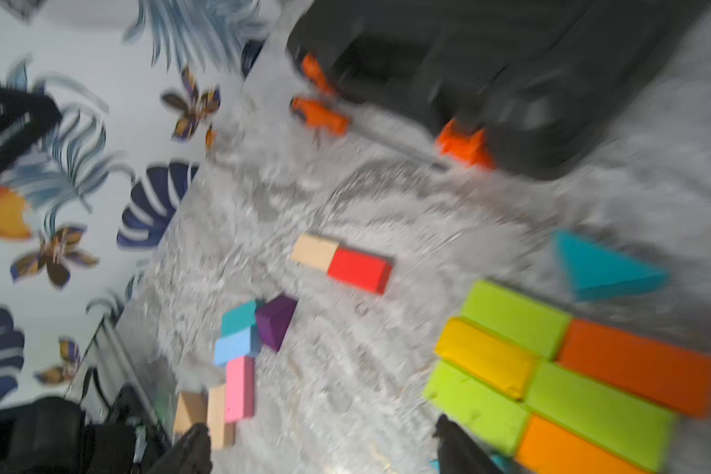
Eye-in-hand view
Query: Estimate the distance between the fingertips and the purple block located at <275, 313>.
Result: about 24.4 cm
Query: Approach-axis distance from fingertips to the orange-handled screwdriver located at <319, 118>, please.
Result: about 37.9 cm
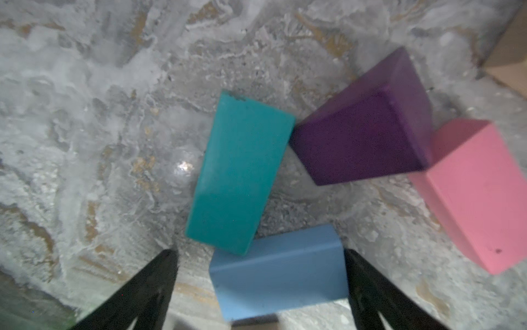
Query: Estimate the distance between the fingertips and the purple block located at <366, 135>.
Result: about 7.5 cm
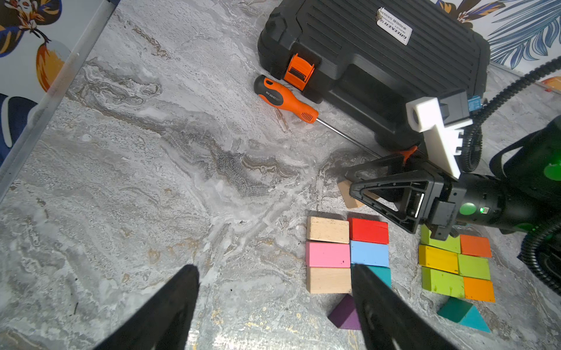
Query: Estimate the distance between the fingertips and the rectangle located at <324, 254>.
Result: about 19.5 cm
